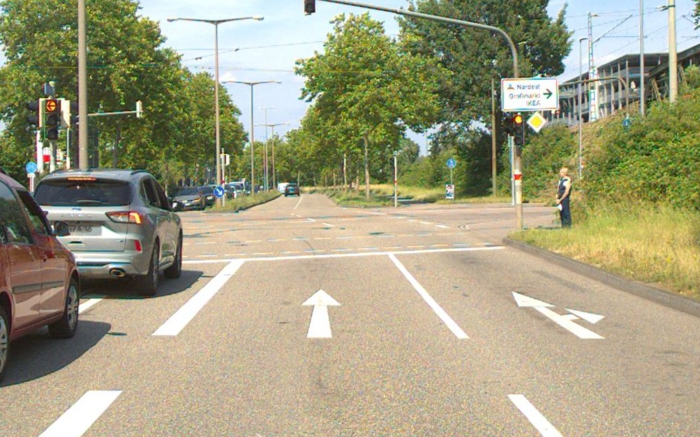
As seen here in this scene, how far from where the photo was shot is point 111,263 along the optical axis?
14.4m

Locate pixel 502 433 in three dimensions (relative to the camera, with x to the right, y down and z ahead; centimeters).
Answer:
(94, 126, 700)

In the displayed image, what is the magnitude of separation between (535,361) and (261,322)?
367 cm

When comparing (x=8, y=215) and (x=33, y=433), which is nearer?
(x=33, y=433)

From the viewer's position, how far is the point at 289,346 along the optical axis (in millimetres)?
10705

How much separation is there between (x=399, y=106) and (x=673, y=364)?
6519cm

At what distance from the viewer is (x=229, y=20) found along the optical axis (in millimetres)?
62238

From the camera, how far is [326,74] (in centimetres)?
7677

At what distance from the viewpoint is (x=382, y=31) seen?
7737cm

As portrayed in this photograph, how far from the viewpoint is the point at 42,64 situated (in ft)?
207

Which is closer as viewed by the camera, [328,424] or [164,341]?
[328,424]

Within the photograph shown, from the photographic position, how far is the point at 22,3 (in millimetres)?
63581

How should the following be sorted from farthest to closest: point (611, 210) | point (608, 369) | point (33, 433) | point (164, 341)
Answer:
point (611, 210) → point (164, 341) → point (608, 369) → point (33, 433)

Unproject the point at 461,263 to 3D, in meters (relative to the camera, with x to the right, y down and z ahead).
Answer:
(2.10, 0.80, 21.25)

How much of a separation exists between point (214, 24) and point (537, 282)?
4707cm

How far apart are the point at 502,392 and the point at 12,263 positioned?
375cm

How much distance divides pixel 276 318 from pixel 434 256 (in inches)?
414

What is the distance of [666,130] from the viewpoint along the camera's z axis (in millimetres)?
34607

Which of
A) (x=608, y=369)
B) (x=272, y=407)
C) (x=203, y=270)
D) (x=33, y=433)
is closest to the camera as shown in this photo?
(x=33, y=433)

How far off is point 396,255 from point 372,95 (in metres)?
52.4

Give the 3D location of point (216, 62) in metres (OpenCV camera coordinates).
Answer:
(-7.40, -8.24, 62.08)

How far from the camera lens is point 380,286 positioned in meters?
16.7
